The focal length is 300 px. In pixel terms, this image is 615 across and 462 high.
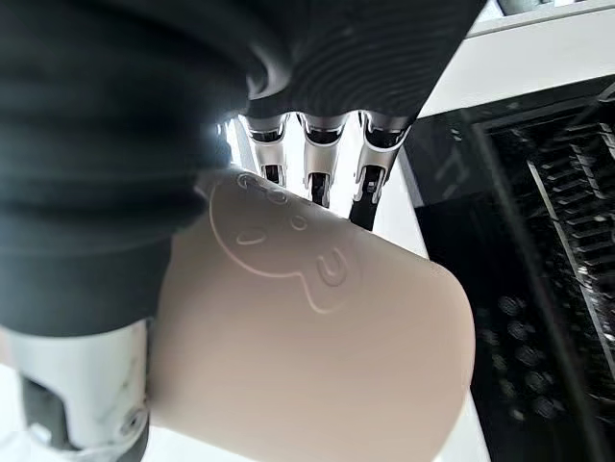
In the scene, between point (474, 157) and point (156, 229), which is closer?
point (156, 229)

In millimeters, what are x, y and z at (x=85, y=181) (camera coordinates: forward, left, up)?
(45, 31, 10)

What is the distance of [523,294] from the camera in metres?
0.319

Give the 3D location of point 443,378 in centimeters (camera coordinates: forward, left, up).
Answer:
(9.4, -4.6, -4.1)

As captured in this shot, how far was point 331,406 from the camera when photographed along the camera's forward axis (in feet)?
0.278

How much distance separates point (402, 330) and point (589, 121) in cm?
44.7

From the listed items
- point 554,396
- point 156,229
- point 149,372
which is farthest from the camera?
point 554,396

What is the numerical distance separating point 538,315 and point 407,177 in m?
0.195

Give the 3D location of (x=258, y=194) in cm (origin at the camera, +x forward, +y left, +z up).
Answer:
(9.5, 1.1, 1.6)

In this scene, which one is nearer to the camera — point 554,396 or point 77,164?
point 77,164

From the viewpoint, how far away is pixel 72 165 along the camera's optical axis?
43 mm

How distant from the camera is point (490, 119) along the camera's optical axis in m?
0.358

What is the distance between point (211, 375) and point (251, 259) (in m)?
0.032

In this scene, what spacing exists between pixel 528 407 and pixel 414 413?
29.7 centimetres

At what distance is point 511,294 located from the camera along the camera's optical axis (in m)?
0.318

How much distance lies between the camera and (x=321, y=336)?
0.085 meters

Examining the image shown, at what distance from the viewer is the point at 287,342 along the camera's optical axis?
3.24 inches

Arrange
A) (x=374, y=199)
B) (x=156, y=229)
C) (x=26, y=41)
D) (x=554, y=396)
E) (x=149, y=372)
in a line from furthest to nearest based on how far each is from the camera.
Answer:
(x=554, y=396)
(x=374, y=199)
(x=149, y=372)
(x=156, y=229)
(x=26, y=41)

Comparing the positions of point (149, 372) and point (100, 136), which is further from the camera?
point (149, 372)

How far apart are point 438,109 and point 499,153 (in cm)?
8.6

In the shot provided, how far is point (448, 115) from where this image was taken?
359 mm

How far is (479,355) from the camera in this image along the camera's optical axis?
29.9 cm

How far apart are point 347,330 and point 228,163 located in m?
0.056
